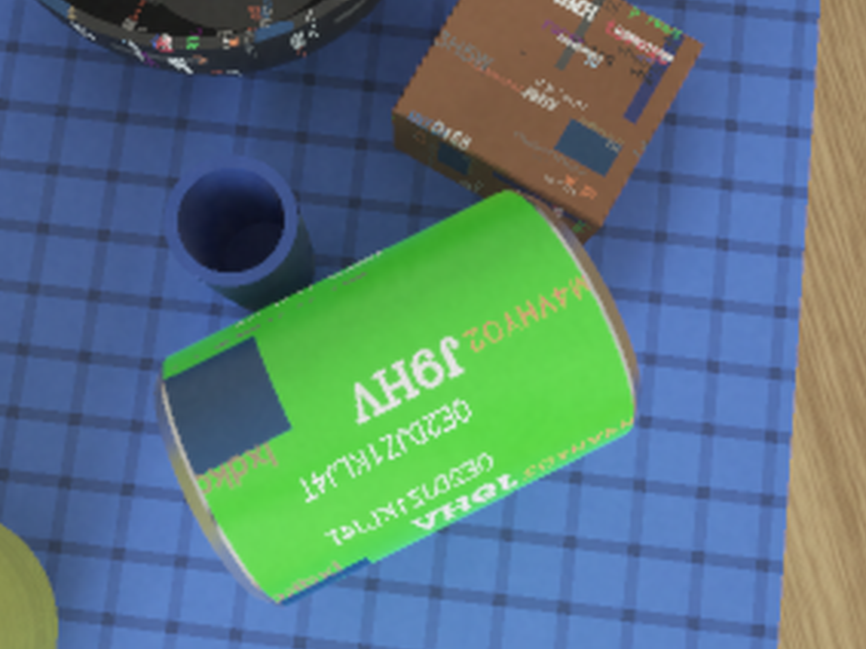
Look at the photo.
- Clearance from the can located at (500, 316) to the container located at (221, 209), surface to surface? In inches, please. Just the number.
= 0.2
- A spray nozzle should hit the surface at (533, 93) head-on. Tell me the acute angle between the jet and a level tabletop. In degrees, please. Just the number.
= 90
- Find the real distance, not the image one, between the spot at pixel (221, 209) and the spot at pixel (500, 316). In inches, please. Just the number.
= 3.8
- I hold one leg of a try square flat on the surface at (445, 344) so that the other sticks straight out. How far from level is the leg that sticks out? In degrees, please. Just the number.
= 84
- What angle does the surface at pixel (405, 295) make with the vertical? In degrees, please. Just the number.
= 58
